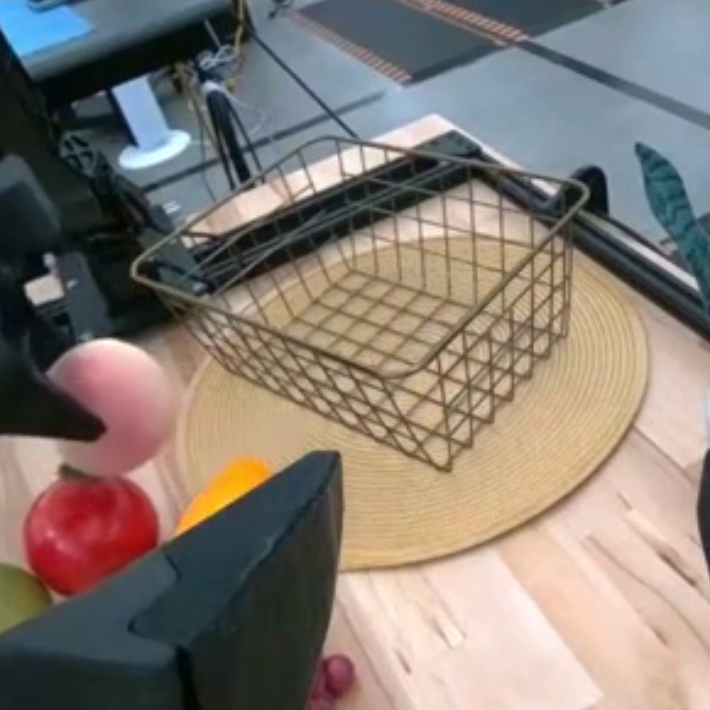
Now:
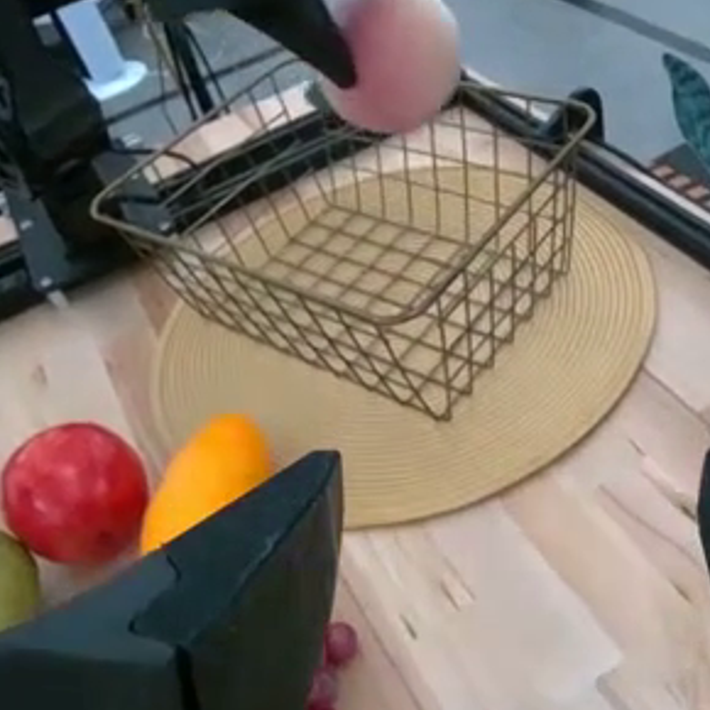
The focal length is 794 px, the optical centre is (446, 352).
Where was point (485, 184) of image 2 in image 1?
[492, 253]
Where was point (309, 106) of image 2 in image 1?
[333, 180]
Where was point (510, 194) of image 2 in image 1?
[512, 262]
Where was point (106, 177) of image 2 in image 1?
[146, 241]
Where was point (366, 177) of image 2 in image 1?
[383, 245]
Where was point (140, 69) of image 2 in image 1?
[184, 138]
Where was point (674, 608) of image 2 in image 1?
[652, 651]
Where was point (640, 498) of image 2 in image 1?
[625, 548]
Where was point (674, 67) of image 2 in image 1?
[644, 155]
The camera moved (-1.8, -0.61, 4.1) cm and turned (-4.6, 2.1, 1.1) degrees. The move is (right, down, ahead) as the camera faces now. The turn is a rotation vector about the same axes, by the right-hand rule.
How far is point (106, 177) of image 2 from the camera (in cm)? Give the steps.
Same point in image 1: (146, 241)
Lens distortion: small
Without the rotation = (146, 241) rotated by (4.6, -2.1, -1.1) degrees = (105, 179)
Shift in y = 179 - 177 = 2 px, too small to triangulate
Depth ~ 68.0 cm
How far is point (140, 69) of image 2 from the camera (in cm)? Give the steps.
Same point in image 1: (184, 138)
Lens distortion: small
Without the rotation = (184, 138) rotated by (4.6, -2.1, -1.1) degrees = (139, 70)
Shift in x = 139 - 140 = -1 px, too small to triangulate
Depth ~ 292.3 cm
